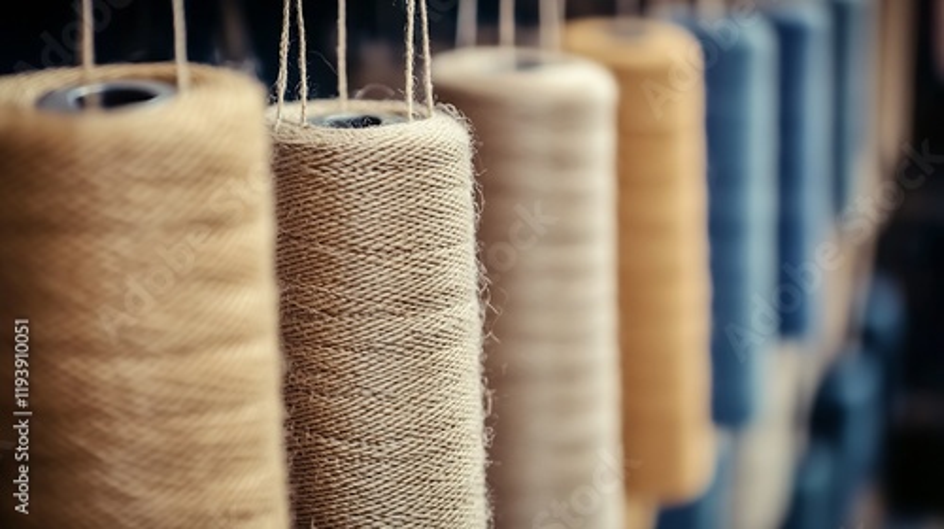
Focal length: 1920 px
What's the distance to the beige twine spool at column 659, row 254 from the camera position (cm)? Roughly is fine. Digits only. 86
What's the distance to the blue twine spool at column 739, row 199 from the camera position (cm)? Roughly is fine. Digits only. 93
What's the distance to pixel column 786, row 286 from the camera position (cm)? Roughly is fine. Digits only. 106
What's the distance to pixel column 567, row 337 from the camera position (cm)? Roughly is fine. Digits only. 78
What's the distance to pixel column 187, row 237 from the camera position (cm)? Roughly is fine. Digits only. 61
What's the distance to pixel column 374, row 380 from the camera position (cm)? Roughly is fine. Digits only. 67
